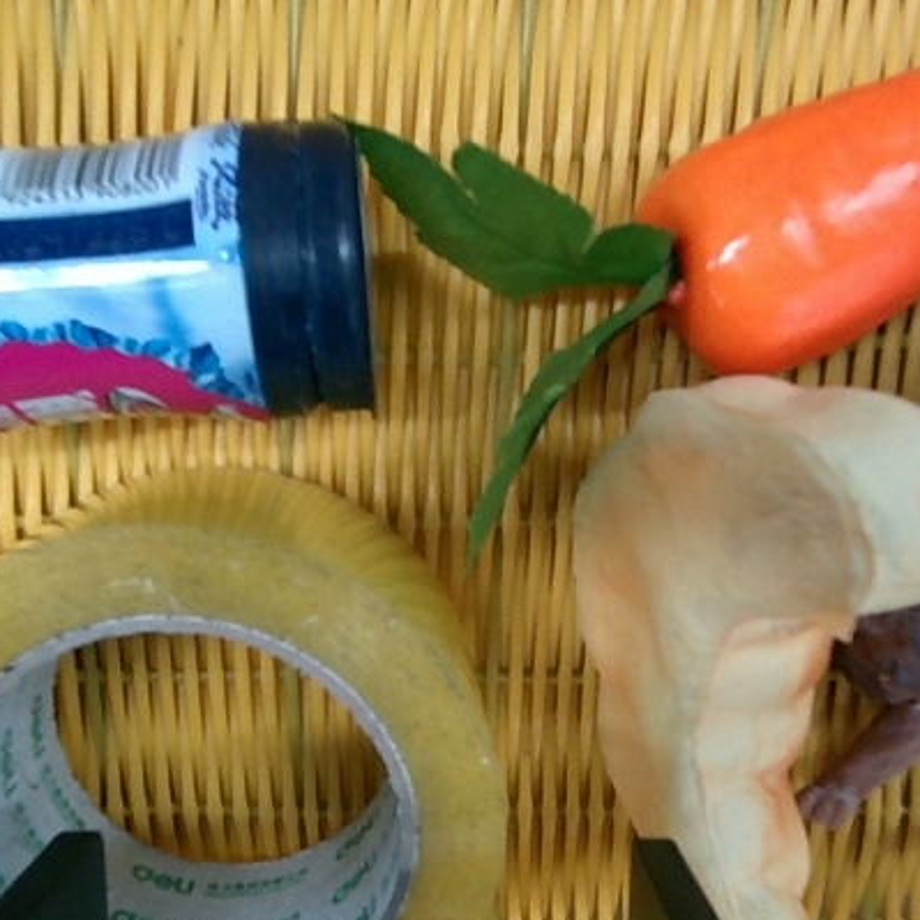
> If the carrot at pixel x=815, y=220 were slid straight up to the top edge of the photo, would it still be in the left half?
no
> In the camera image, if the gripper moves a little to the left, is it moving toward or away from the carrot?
away from
